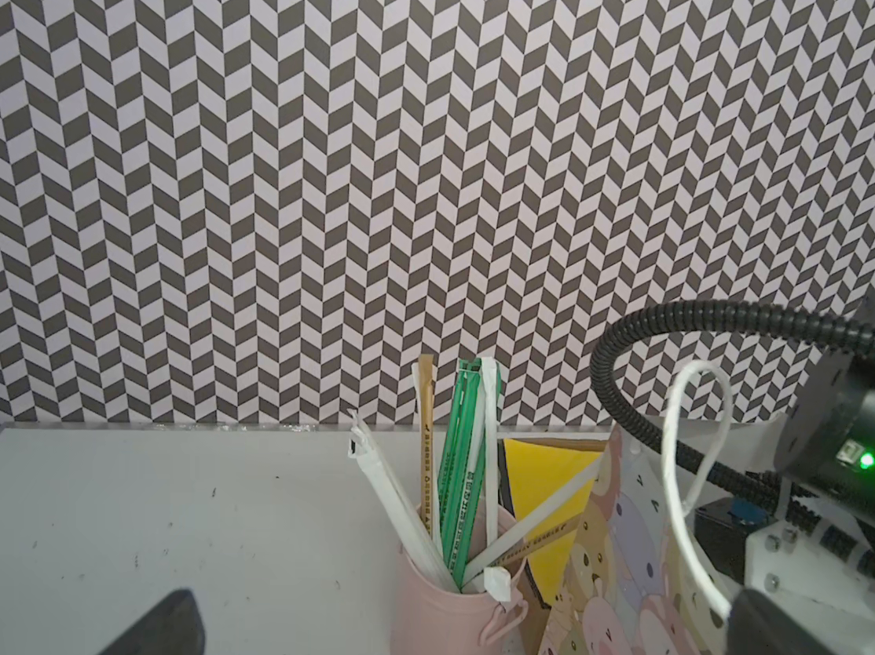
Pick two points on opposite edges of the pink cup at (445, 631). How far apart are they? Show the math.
True size ≈ 8.7 cm
Edges: (392, 626), (503, 637)
Size in pixels = √((503 - 392)² + (637 - 626)²) = 112 px
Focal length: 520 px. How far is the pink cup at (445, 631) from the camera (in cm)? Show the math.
Depth = focal length × true size / size in pixels = 520 × 8.7 / 112 = 40.4 cm
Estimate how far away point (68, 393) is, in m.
0.62
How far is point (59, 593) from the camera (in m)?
0.43
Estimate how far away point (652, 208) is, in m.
0.65
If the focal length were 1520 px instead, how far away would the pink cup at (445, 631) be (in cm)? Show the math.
Depth = focal length × true size / size in pixels = 1520 × 8.7 / 112 = 118.1 cm
